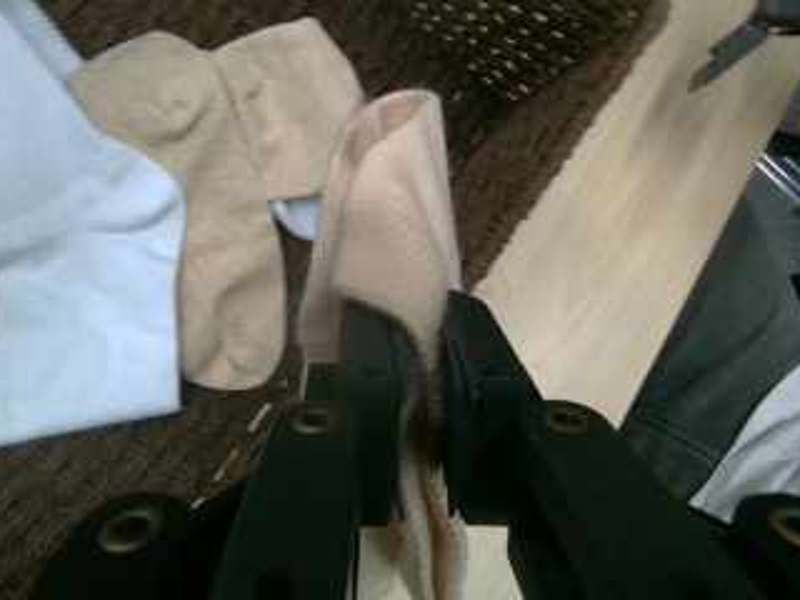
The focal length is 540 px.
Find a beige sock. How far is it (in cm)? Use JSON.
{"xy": [286, 71], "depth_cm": 25.7}
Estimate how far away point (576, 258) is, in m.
0.33
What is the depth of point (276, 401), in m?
0.27
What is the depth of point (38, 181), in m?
0.23
